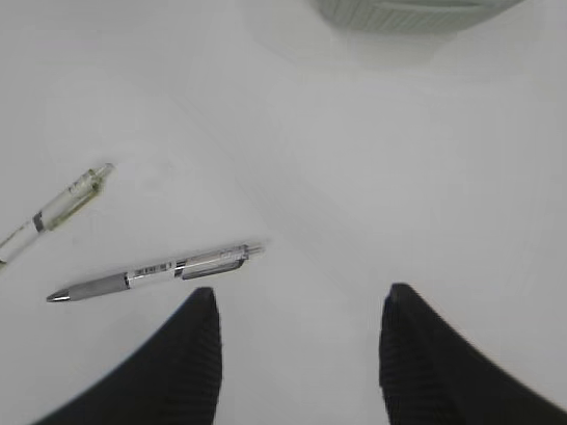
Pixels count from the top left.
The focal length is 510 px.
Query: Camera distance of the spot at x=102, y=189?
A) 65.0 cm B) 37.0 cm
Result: B
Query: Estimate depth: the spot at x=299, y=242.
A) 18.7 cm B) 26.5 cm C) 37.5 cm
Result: C
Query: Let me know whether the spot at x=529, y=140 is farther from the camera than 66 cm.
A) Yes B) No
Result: B
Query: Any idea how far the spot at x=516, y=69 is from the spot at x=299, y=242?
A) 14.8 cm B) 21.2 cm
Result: B
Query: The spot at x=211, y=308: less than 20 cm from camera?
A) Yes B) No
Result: A
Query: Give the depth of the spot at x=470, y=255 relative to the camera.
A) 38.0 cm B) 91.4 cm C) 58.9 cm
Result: A
